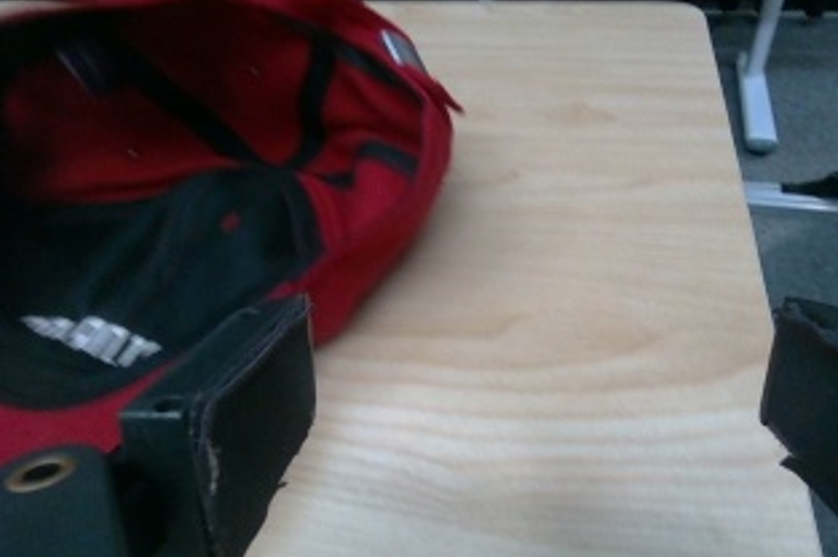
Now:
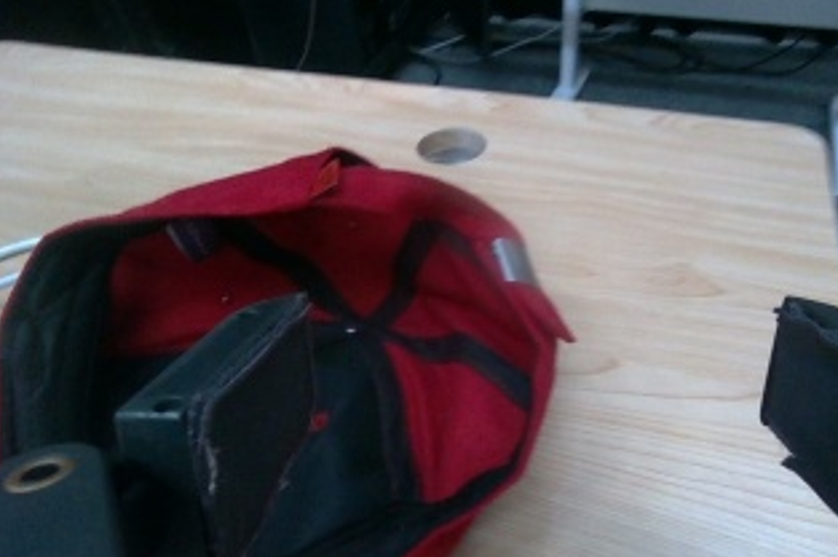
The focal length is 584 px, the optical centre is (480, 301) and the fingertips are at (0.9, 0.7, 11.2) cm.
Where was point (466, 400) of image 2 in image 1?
[370, 189]
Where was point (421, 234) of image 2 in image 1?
[319, 64]
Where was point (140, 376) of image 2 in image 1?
[47, 220]
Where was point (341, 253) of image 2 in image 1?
[245, 104]
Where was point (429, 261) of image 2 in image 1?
[330, 91]
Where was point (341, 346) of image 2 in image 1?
[250, 176]
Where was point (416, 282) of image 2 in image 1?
[322, 123]
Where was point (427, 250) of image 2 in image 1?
[327, 82]
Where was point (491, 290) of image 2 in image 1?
[387, 91]
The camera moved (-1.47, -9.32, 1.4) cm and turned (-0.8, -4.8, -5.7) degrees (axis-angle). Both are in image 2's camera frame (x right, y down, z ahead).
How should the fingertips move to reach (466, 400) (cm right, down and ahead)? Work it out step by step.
Same point in image 1: (370, 189)
Lens distortion: small
Corrected for the turn = (370, 189) rotated by (0.8, 4.8, 5.7) degrees = (432, 174)
Parallax in y = 174 - 400 = -226 px
Pixels from centre = 174 - 301 = -127 px
Depth = (focal length * move down - pixels from centre * move ahead) / parallax = (584 * (-9.32) - (-127) * 1.4) / (-226) = (-5442.88 - (-177.8)) / (-226) = -5265.08 / (-226) = 23.3 cm
Right of the camera = (x - centre x) * depth / focal length = (466 - 480) * 23.3 / 584 = -0.6 cm
Down from the camera = (y - centre y) * depth / focal length = (400 - 301) * 23.3 / 584 = 3.9 cm
From the fingertips = (right, down, depth) - fingertips = (-0.6, 3.9, 23.3) - (0.9, 0.7, 11.2) = (-1.5, 3.2, 12.1) cm
Is that point where the fingertips would close? no
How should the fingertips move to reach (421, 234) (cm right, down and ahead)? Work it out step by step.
Same point in image 1: (319, 64)
Lens distortion: small
Corrected for the turn = (319, 64) rotated by (0.8, 4.8, 5.7) degrees = (394, 46)
Parallax in y = 46 - 234 = -188 px
Pixels from centre = 46 - 301 = -255 px
Depth = (focal length * move down - pixels from centre * move ahead) / parallax = (584 * (-9.32) - (-255) * 1.4) / (-188) = (-5442.88 - (-357)) / (-188) = -5085.88 / (-188) = 27.1 cm
Right of the camera = (x - centre x) * depth / focal length = (421 - 480) * 27.1 / 584 = -2.7 cm
Down from the camera = (y - centre y) * depth / focal length = (234 - 301) * 27.1 / 584 = -3.1 cm
From the fingertips = (right, down, depth) - fingertips = (-2.7, -3.1, 27.1) - (0.9, 0.7, 11.2) = (-3.6, -3.8, 15.9) cm
Is that point where the fingertips would close? no
